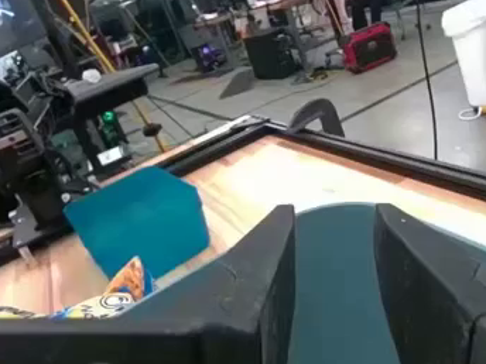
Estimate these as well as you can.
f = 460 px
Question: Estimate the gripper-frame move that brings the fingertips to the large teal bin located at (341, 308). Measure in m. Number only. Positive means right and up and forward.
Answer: [0.016, -0.133, 0.124]

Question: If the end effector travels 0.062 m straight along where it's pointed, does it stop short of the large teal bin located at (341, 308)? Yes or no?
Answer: Yes

